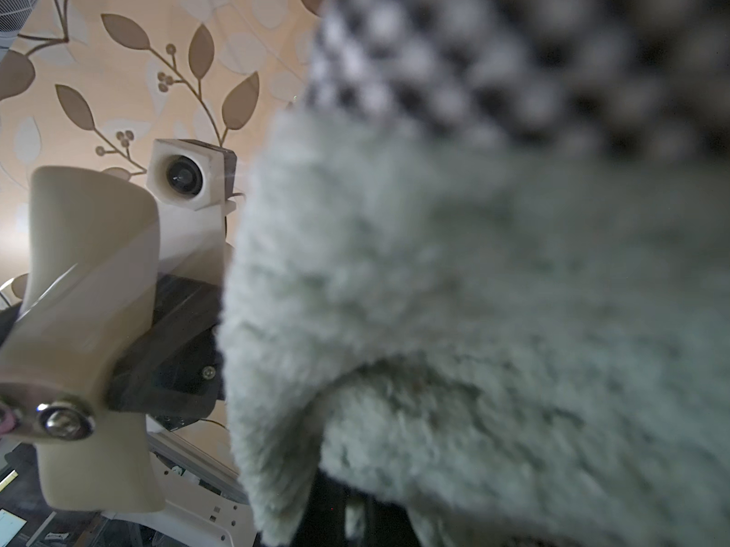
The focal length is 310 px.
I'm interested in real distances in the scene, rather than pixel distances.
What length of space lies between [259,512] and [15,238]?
891 millimetres

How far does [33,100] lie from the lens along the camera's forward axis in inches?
21.88

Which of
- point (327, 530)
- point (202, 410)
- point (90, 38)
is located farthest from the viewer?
point (90, 38)

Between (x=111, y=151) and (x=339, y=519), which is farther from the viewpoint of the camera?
(x=111, y=151)

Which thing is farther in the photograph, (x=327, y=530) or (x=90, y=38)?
(x=90, y=38)

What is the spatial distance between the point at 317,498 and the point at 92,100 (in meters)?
0.81

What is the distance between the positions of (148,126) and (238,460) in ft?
2.36

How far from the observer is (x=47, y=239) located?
99 millimetres

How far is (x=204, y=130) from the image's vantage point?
24.02 inches

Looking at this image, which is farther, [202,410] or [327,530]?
[202,410]

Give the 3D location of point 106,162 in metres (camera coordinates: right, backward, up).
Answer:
(-0.528, -0.600, 0.211)

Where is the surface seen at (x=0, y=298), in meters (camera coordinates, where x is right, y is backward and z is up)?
(-0.803, -0.641, -0.052)

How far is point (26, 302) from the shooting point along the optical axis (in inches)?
4.06

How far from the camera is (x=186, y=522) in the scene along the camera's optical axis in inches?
16.47

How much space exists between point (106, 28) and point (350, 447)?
2.674ft

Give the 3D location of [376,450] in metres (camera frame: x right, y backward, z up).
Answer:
(0.003, -0.077, -0.041)

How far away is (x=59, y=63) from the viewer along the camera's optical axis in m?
0.55

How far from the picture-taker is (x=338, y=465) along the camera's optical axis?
7.2cm

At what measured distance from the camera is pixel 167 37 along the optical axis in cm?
56.2

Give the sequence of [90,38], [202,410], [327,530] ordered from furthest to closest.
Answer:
1. [90,38]
2. [202,410]
3. [327,530]

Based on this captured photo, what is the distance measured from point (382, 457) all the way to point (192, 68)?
0.74 metres

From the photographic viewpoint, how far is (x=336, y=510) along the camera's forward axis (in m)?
0.06
